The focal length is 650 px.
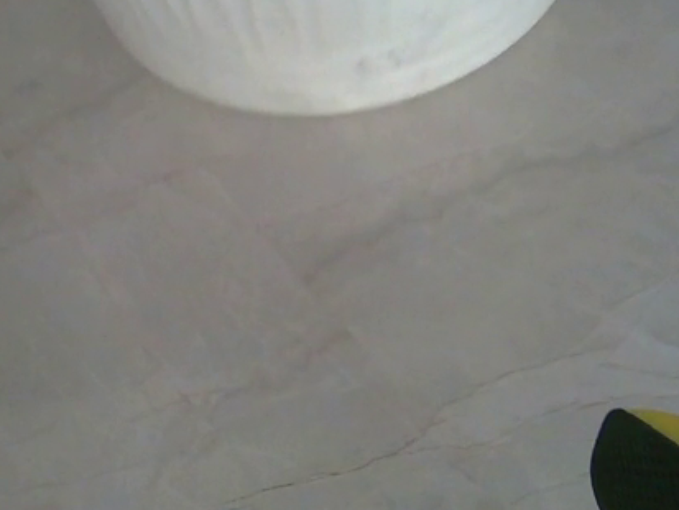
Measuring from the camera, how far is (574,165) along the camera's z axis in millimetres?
229

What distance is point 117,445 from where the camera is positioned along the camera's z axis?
202mm

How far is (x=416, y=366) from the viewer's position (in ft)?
0.676

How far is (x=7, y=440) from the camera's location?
0.205 meters

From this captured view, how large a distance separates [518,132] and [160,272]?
137mm

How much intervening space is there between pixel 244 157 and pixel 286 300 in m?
0.059

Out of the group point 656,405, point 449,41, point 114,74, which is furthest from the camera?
point 114,74

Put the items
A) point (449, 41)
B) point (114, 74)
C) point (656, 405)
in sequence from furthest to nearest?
point (114, 74)
point (449, 41)
point (656, 405)

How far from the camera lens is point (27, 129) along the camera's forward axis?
0.831 feet

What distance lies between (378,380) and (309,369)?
2.2 cm

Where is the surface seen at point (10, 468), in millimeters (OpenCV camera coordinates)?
(-106, 69, 202)

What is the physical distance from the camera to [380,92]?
0.238m

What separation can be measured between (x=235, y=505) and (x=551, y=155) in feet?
0.507

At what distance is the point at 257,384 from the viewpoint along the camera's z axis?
207 mm

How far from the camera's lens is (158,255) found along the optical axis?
0.227 m

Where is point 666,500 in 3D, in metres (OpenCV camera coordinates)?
(0.039, 0.030, 0.086)

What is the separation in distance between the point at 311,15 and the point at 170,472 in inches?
5.83

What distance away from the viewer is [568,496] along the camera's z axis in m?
0.190

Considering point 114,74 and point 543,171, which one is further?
point 114,74

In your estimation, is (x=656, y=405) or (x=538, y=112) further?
(x=538, y=112)

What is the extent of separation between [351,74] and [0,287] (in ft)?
0.489

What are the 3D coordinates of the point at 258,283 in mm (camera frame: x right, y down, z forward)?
(-28, 10, 220)

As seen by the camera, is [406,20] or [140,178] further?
[140,178]
